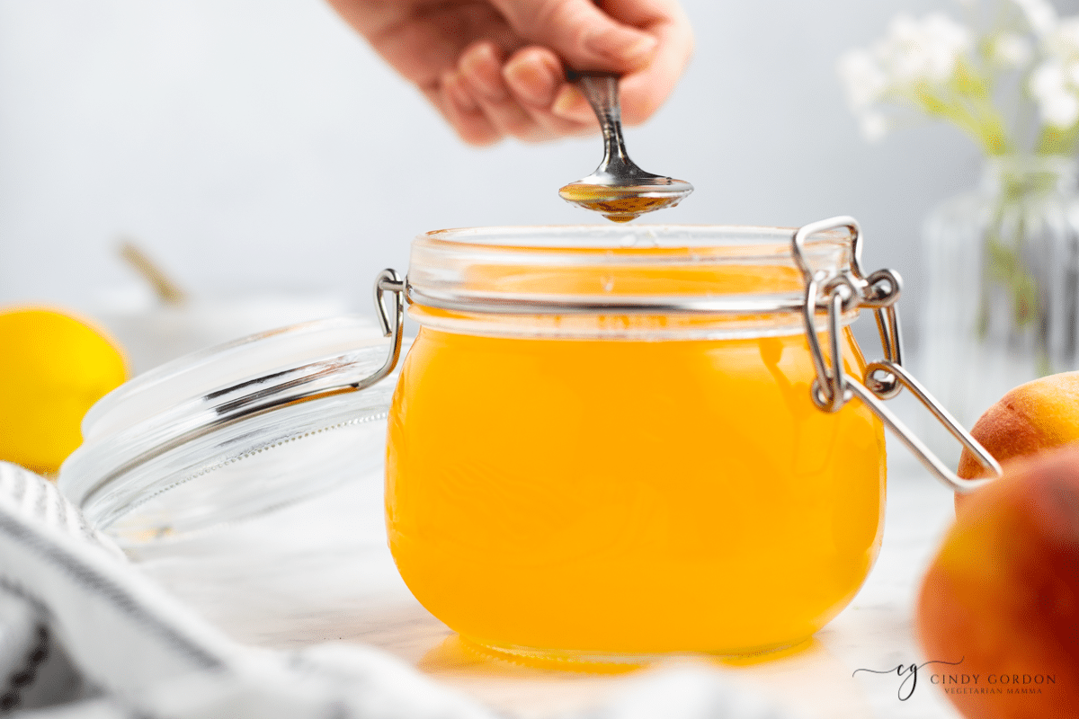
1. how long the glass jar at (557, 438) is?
18.2 centimeters
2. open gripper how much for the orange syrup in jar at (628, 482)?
9.9 centimeters
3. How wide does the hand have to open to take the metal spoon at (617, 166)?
3.3 centimeters
